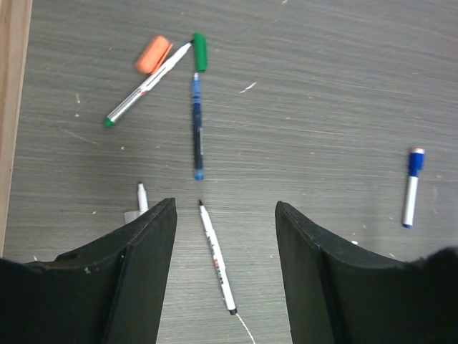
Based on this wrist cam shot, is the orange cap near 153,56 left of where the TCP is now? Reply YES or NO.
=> YES
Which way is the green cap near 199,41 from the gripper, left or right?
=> Left
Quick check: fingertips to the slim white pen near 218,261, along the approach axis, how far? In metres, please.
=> Approximately 0.041m
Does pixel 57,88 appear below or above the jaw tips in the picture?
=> Above
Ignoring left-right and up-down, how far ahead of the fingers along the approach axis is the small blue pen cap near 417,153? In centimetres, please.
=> Approximately 18.1cm
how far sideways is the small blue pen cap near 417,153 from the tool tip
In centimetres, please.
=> Right 25.9cm
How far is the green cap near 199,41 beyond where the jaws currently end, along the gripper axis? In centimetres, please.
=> Approximately 22.8cm
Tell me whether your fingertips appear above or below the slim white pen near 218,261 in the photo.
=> Above
